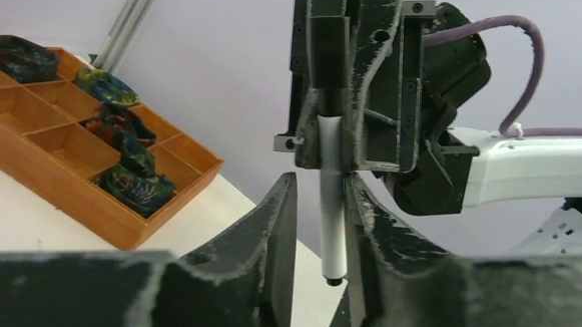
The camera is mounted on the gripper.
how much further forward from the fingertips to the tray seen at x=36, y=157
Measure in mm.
172 mm
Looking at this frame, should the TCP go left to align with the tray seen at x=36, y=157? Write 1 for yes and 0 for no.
1
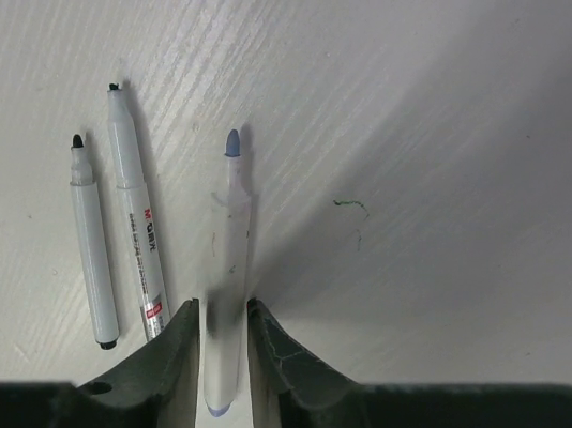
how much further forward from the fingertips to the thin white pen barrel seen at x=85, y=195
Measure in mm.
25 mm
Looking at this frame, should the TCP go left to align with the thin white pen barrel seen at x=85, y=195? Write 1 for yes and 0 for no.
1
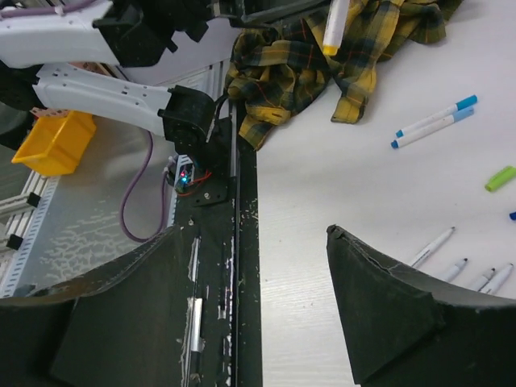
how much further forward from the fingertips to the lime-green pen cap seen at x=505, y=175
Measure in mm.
178 mm
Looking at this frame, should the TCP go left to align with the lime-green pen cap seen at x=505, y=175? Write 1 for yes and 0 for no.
0
